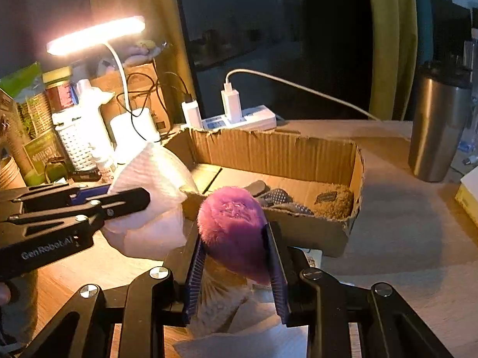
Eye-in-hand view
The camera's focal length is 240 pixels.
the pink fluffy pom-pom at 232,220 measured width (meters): 0.029
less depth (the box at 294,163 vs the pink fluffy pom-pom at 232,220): pink fluffy pom-pom
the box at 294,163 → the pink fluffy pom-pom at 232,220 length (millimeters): 226
